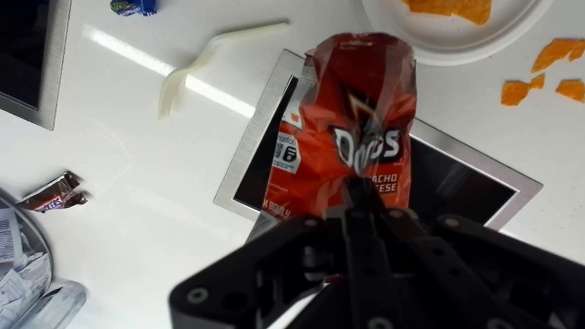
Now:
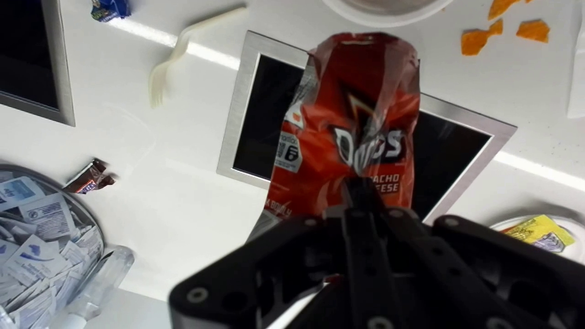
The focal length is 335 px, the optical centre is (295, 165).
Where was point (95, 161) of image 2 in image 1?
[67, 174]
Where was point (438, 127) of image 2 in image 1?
[461, 175]
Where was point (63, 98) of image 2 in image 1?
[47, 95]
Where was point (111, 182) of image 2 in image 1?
[82, 201]
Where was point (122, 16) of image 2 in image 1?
[146, 13]
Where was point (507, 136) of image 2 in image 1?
[532, 193]
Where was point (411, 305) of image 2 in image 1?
on the gripper
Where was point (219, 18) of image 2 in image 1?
[256, 31]
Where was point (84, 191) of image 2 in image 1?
[45, 209]
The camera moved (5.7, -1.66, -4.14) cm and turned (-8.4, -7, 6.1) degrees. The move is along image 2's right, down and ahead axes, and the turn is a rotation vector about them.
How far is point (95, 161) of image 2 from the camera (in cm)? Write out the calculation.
Match in image 1: (67, 174)
Lens distortion: small
Corrected for the turn = (67, 174) rotated by (8.4, 7, -6.1) degrees = (122, 146)
Shift in x = 122 - 95 = 27 px
Pixels from centre = 122 - 295 = -173 px
Depth = (focal length * move right - pixels from centre * move ahead) / shift = (335 * 5.7 - (-173) * (-4.14)) / 27 = (1909.5 - 716.22) / 27 = 1193.28 / 27 = 44.2 cm
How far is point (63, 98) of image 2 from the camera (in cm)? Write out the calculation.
Match in image 1: (47, 95)
Lens distortion: small
Corrected for the turn = (47, 95) rotated by (8.4, 7, -6.1) degrees = (90, 74)
Shift in x = 90 - 63 = 27 px
Pixels from centre = 90 - 295 = -205 px
Depth = (focal length * move right - pixels from centre * move ahead) / shift = (335 * 5.7 - (-205) * (-4.14)) / 27 = (1909.5 - 848.7) / 27 = 1060.8 / 27 = 39.3 cm
